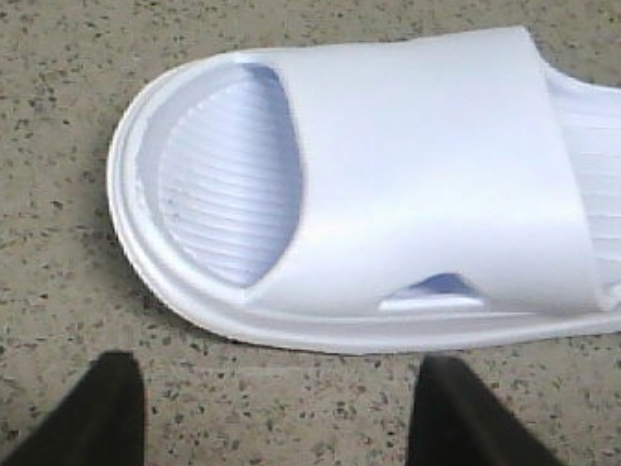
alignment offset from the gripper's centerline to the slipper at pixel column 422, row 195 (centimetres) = right: 3.8 and down: 2.2
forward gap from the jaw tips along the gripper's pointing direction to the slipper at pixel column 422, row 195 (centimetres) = 12.5
